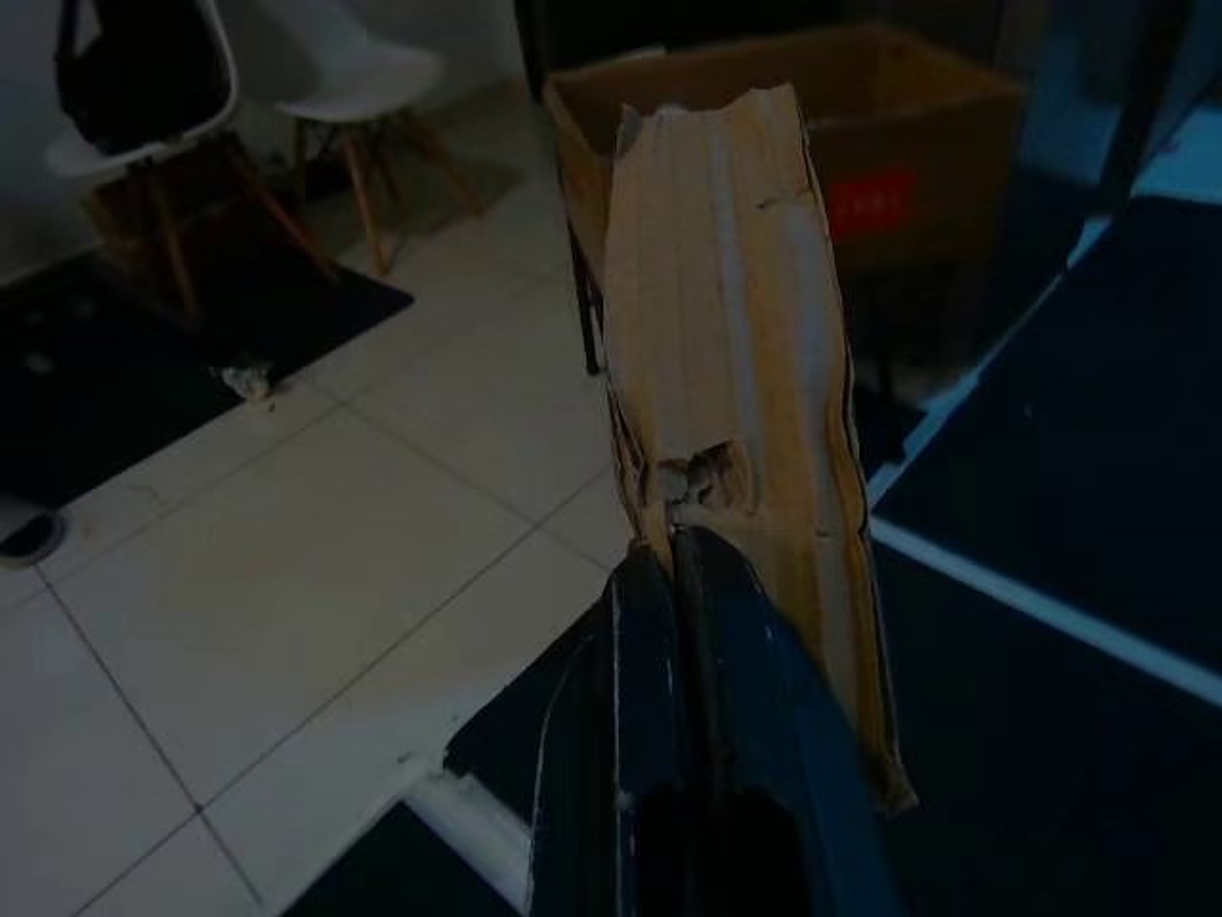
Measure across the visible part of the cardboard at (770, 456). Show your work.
Real span: about 4.0 cm
Edge pixels: (617, 478), (855, 444)
Apparent span = sqrt((855 - 617)^2 + (478 - 444)^2) = 240 px
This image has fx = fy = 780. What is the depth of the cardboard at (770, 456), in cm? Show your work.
Distance from the camera = focal length * real span / apparent span = 780 * 4.0 / 240 = 13.0 cm
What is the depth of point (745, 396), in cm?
12.5
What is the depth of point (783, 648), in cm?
7.9
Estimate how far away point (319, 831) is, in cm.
85.4
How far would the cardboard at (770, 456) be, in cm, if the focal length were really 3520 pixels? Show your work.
Distance from the camera = focal length * real span / apparent span = 3520 * 4.0 / 240 = 58.7 cm
